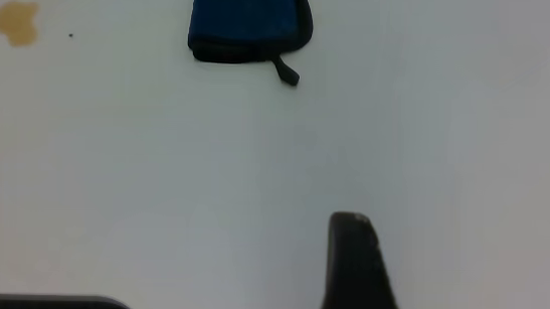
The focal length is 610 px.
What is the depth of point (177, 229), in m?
0.485
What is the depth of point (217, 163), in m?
0.516
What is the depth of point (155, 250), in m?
0.477
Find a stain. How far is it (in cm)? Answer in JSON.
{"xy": [16, 22], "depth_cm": 59.8}
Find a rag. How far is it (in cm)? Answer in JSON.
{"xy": [246, 7], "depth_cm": 58.6}
